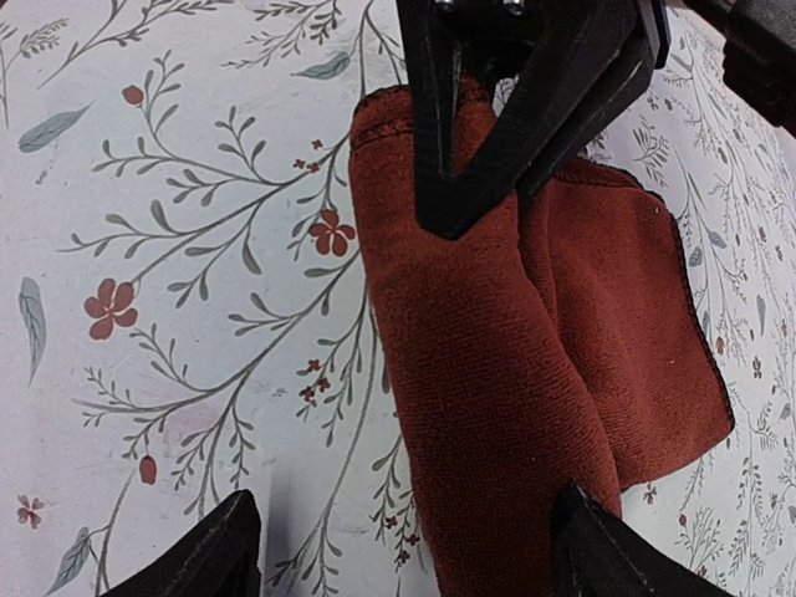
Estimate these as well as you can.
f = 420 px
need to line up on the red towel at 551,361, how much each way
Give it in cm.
About 3.6 centimetres to the right and 3.0 centimetres up.
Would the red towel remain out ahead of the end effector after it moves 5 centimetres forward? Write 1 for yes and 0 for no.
0
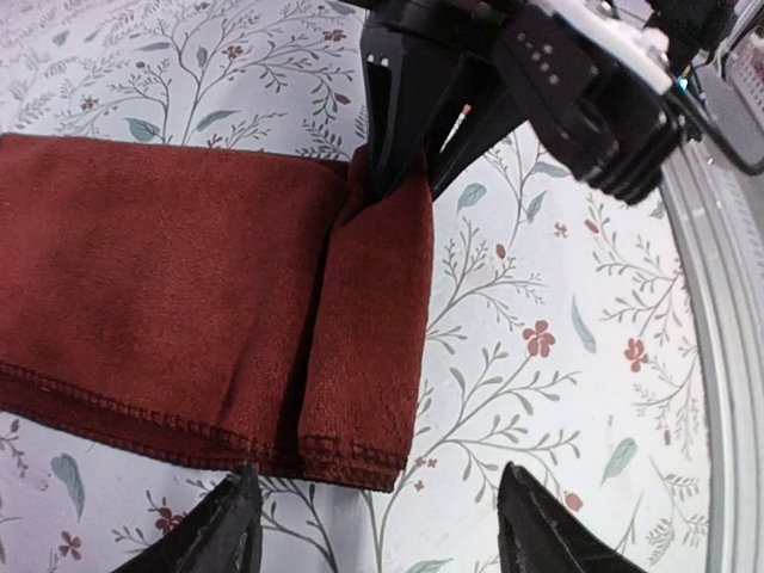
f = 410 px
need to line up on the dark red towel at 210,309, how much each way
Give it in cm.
About 6.6 centimetres to the left and 1.3 centimetres up.
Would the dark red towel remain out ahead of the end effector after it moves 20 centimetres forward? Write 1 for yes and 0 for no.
0
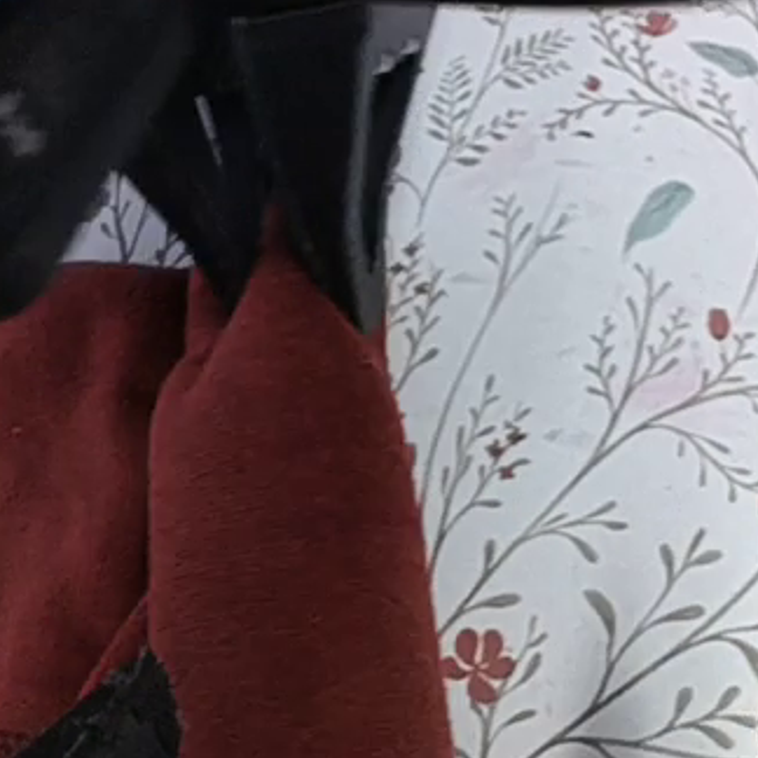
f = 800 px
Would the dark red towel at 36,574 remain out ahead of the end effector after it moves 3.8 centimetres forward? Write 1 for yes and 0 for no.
1
